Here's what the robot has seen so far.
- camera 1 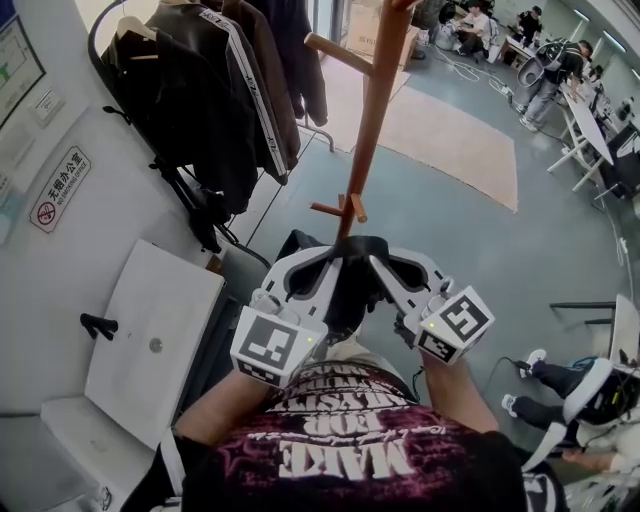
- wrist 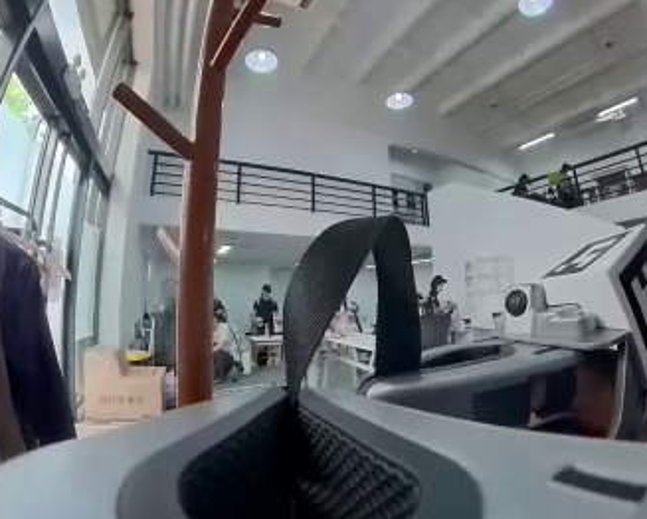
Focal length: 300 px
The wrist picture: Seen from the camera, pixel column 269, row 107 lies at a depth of five hundred twenty-two centimetres.
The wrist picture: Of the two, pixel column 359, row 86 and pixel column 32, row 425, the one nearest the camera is pixel column 32, row 425.
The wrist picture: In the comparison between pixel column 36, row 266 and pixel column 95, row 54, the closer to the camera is pixel column 36, row 266.
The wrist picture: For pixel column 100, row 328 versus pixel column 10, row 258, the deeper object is pixel column 100, row 328.
